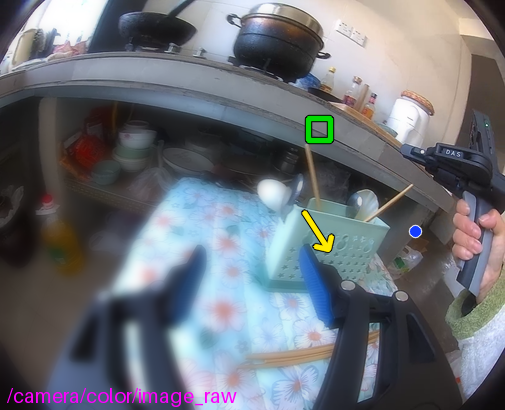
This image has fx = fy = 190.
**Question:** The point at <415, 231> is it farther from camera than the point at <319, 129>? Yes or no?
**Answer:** Yes

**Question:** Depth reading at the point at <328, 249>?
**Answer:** About 25.5 cm

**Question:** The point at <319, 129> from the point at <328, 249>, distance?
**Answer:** About 24.1 cm

